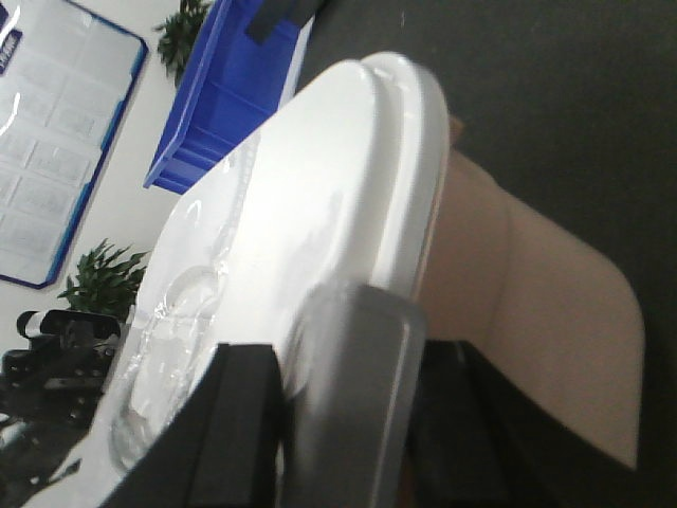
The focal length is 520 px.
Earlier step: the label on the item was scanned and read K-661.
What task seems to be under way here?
Handling a large white object
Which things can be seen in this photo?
White rounded object, tan object, blue bin, plants, wall board, gripper parts
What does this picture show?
A tilted close-up from a gripper's camera shows a large white object with rounded edges beside a tan surface, with a blue bin, leafy plants and a wall board in the background.
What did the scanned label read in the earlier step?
The scanned label read K-661.
Length of the straight line joining the large blue bin seen at (221,95) and the spot at pixel (620,481) in centimeters?
Roughly 91.8 cm.
